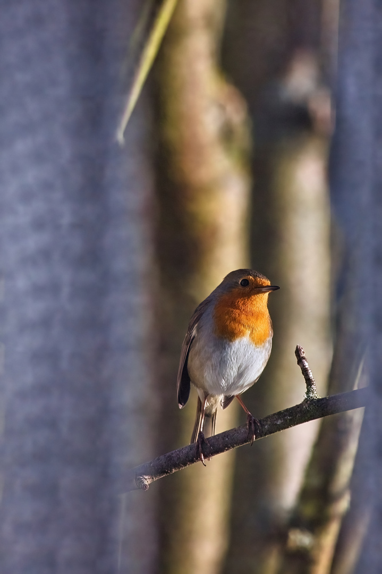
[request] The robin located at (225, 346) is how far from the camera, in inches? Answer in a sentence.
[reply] From where the picture was taken, the robin located at (225, 346) is about 18.1 in away.
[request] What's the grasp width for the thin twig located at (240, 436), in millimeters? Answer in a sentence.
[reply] The physical width of the thin twig located at (240, 436) comes out to 10 mm.
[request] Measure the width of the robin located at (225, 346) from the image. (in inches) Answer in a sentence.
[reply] The physical width of the robin located at (225, 346) comes out to 2.2 in.
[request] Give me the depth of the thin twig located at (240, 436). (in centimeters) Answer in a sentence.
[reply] From the lens, the thin twig located at (240, 436) is about 40.7 cm away.
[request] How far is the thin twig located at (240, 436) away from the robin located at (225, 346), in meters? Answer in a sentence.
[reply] The robin located at (225, 346) lies at a distance from the thin twig located at (240, 436) of about 0.070 m.
